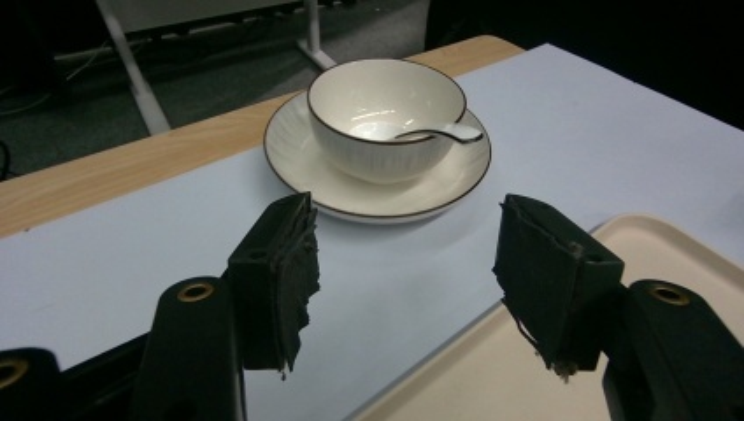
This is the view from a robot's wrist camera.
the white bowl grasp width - 0.11m.
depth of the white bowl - 0.32m.
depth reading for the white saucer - 0.29m.
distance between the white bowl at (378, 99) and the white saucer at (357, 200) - 0.09m.
